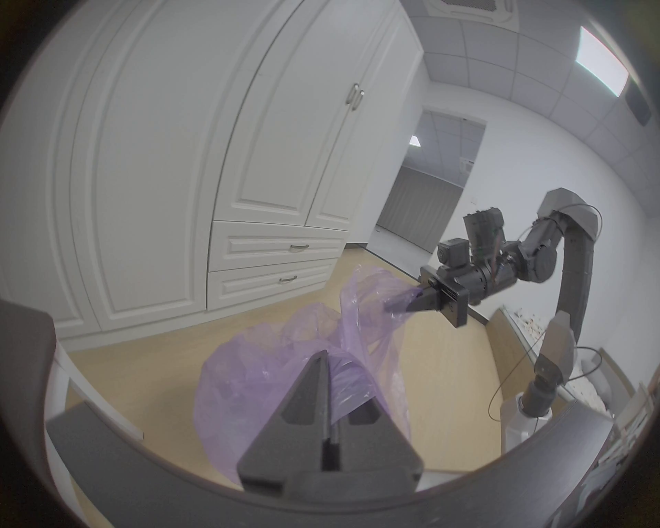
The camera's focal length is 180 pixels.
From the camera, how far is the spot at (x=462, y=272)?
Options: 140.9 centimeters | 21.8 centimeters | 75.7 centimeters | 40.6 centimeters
21.8 centimeters
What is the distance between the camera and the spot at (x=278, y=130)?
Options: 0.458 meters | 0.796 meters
0.458 meters
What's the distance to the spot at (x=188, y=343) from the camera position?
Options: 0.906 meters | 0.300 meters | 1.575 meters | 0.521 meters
0.521 meters
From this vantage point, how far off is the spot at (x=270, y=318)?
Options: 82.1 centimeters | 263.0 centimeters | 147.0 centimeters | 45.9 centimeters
82.1 centimeters
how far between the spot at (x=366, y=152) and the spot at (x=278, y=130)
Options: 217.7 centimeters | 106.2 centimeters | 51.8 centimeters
51.8 centimeters
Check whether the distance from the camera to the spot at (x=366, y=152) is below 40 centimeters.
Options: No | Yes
No
